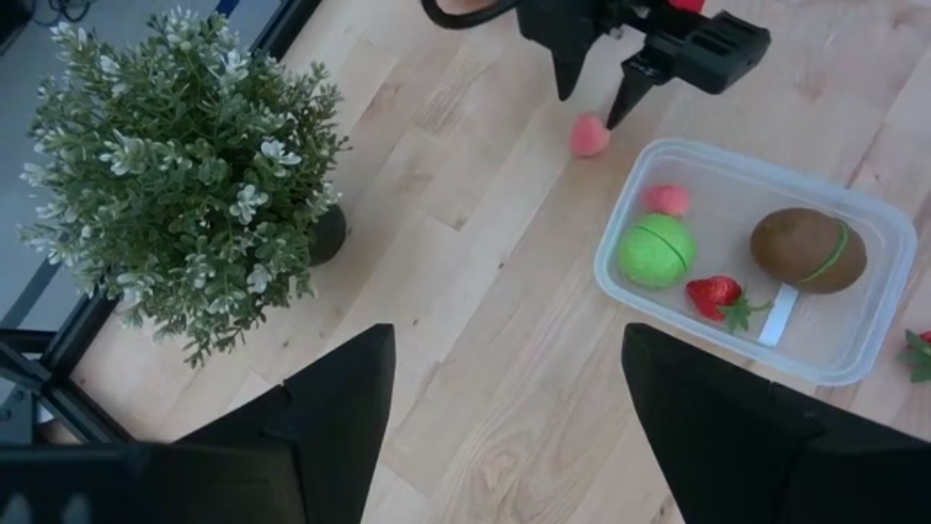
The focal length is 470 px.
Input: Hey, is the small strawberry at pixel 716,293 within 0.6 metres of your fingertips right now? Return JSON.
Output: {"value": true}
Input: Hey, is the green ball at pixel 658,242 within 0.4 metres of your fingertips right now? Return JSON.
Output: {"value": true}
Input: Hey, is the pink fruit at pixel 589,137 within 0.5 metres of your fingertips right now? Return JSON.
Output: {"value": true}
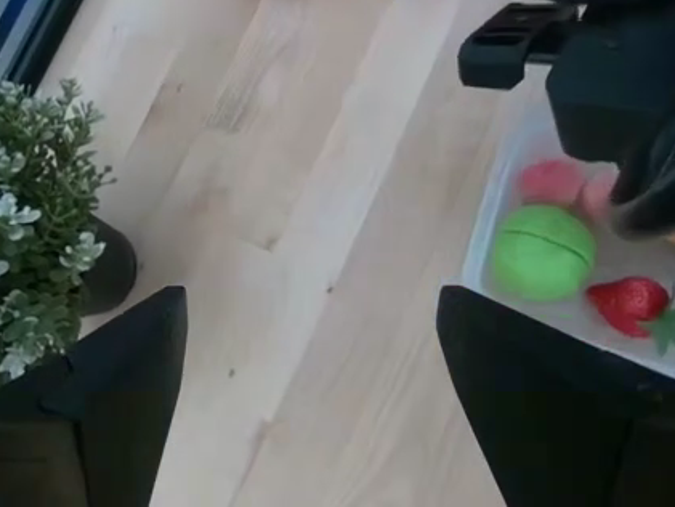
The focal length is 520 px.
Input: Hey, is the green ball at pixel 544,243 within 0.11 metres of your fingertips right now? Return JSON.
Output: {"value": false}
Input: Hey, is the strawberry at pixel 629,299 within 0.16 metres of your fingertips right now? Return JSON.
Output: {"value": false}
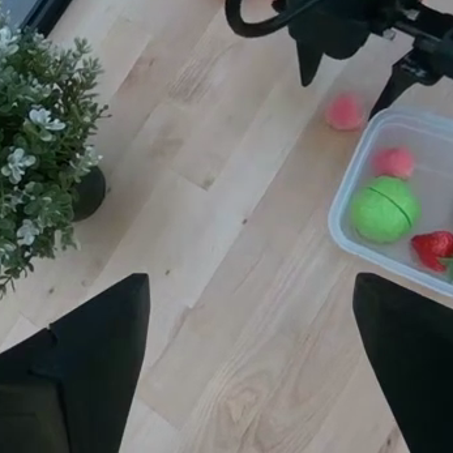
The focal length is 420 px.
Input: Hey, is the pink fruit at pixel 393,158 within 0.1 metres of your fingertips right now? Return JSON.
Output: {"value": false}
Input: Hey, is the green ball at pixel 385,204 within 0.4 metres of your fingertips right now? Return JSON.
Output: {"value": true}
